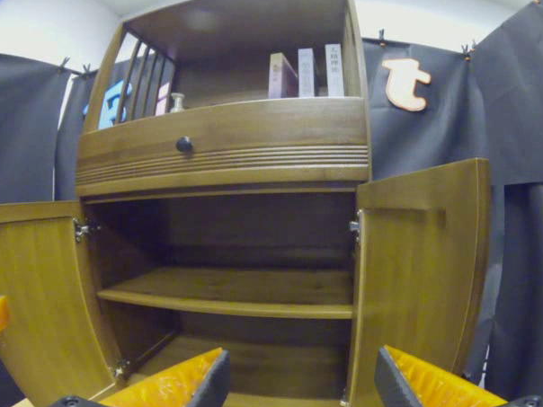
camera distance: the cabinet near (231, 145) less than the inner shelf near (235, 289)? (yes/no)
yes
